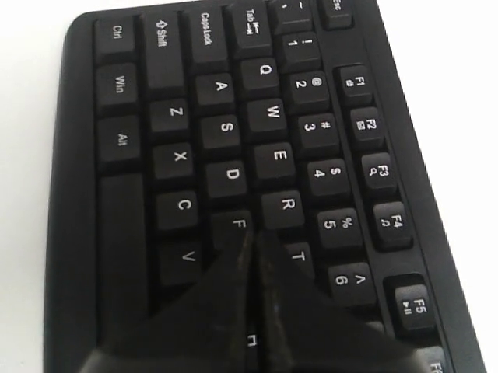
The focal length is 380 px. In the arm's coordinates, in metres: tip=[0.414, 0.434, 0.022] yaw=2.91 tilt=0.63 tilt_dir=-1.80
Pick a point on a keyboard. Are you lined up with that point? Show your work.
Keyboard: at (215, 118)
Where the gripper would land, going straight down: (252, 277)
Error right in the picture ~ -0.015 m
Error up in the picture ~ 0.060 m
Picture right, in the arm's axes = (cos(yaw), sin(yaw)) = (cos(2.91), sin(2.91)) = (-0.973, 0.230)
Picture up, in the arm's axes = (-sin(yaw), cos(yaw)) = (-0.230, -0.973)
Move = error right * picture right + error up * picture up = -0.015 * (-0.973, 0.230) + 0.060 * (-0.230, -0.973) = (0.001, -0.062) m
New position = tip + move = (0.414, 0.434) + (0.001, -0.062) = (0.415, 0.372) m
Distance to move = sqrt(0.001**2 + (-0.062)**2) = 0.062 m
Lined up (within 0.02 m)? 0.062 >= 0.02, so no
